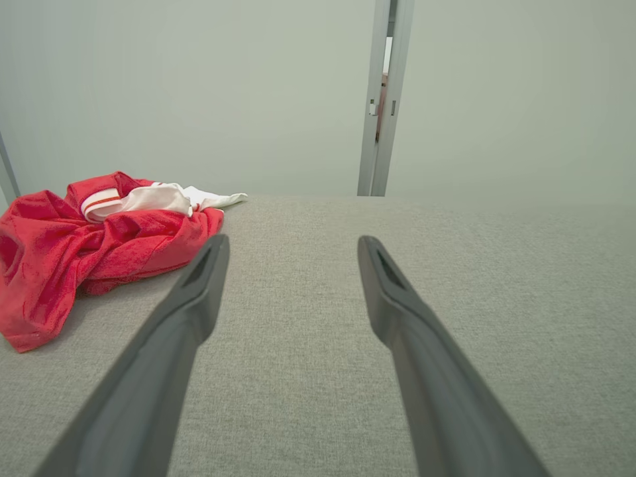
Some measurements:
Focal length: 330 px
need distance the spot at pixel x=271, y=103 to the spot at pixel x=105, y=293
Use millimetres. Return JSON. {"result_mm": 620}
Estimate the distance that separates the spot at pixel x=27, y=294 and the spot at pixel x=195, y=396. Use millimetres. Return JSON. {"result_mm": 160}
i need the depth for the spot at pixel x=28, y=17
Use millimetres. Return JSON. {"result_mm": 640}
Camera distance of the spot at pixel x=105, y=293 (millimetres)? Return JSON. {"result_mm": 307}
